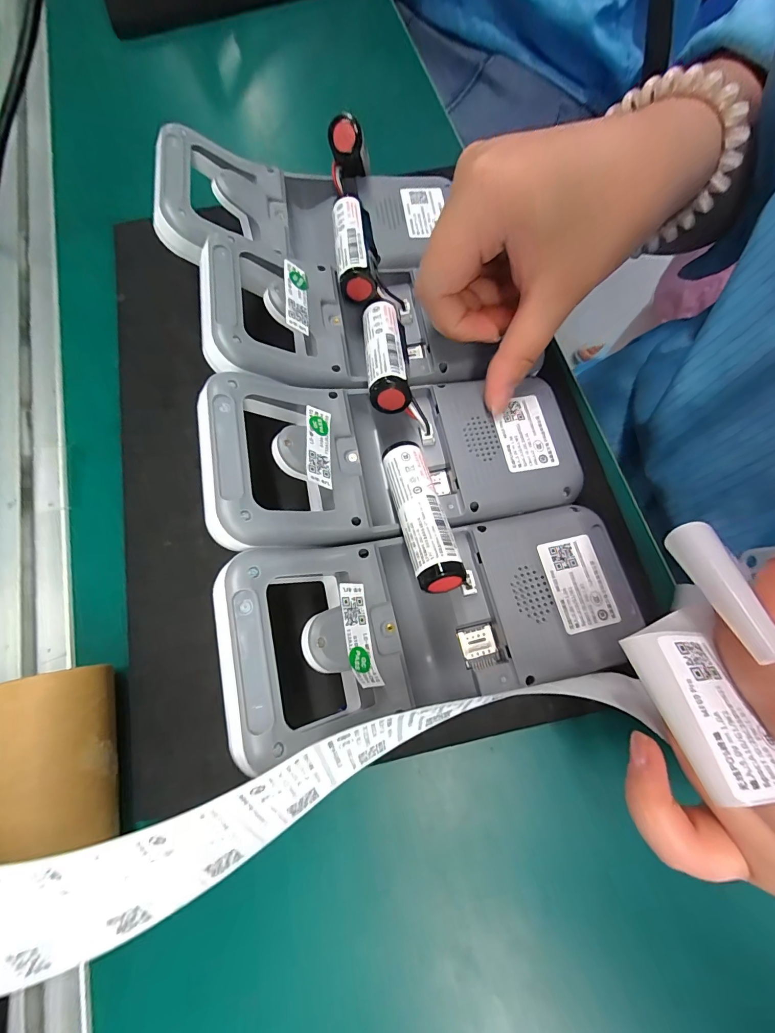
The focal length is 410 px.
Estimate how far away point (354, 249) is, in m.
0.20
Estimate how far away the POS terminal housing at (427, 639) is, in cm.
16.8
